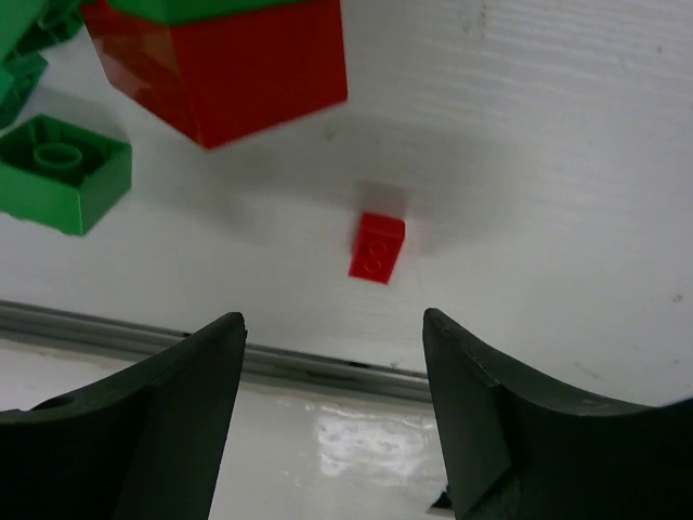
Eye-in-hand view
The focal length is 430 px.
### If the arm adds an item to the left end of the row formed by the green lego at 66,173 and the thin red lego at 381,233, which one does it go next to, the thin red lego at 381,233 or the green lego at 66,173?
the green lego

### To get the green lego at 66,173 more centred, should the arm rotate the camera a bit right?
no

